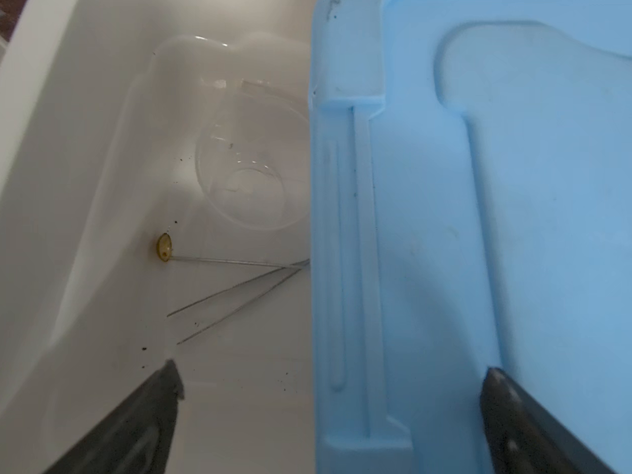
From the wrist cam's viewpoint, getting the tool on the lid at <579, 156> means going up.
From where the picture was taken, the lid at <579, 156> is about 114 mm away.
Lining my fingers up with the lid at <579, 156> takes a sideways move of 86 mm right.
